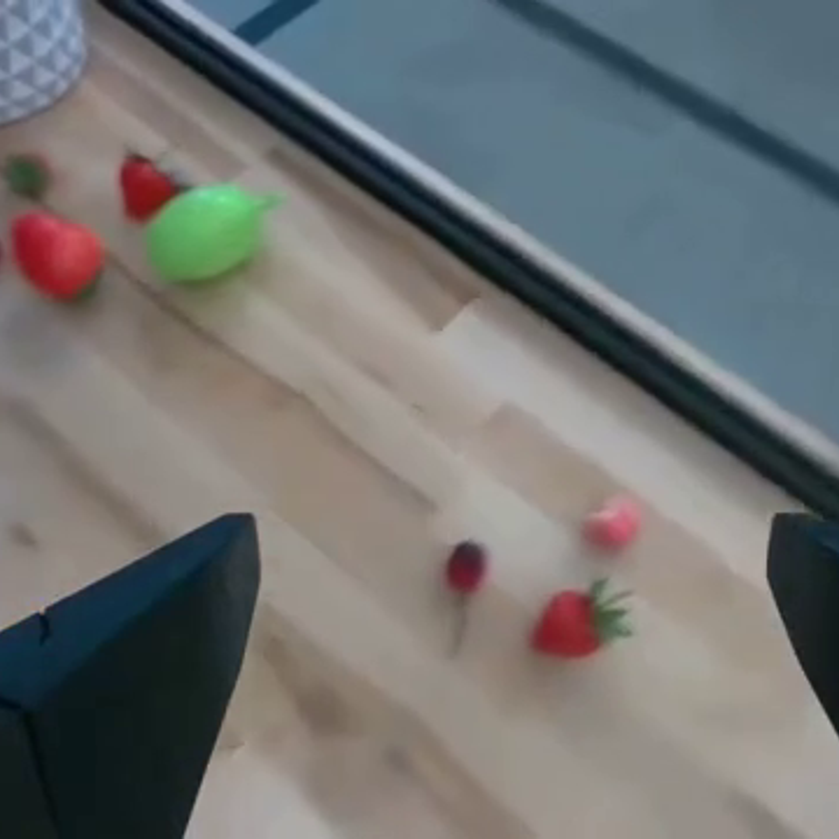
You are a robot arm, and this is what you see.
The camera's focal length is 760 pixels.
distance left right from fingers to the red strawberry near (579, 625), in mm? right by 42 mm
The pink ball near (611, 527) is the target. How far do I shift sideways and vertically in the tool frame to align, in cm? right by 6.2 cm; down by 13.0 cm
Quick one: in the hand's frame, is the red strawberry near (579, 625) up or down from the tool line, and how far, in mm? down by 161 mm
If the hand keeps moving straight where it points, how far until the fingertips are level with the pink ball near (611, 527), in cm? 24.3 cm
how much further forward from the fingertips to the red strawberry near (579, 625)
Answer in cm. 20.4 cm
